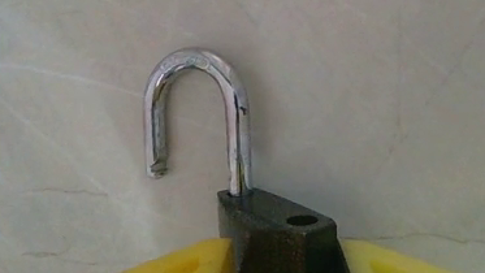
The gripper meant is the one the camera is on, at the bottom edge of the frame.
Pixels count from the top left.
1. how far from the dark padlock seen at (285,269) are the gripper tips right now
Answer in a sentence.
Measured from the fingertips, the dark padlock seen at (285,269) is 11 millimeters away.
